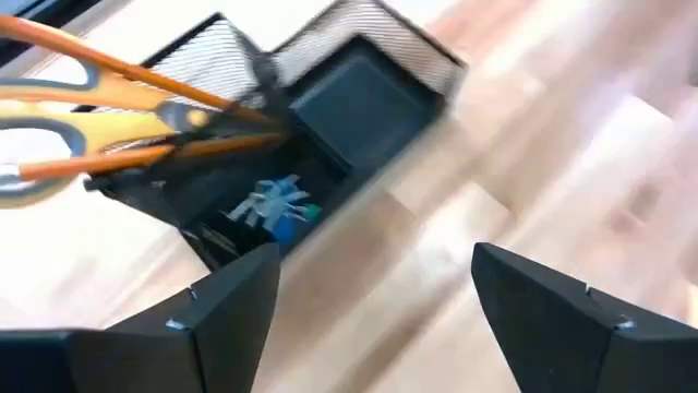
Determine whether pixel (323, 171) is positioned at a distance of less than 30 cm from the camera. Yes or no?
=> yes
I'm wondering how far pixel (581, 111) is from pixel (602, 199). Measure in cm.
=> 7.2
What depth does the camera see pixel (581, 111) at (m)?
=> 0.274
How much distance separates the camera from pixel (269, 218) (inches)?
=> 9.7
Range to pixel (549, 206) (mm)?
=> 251
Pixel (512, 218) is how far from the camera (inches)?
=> 9.8
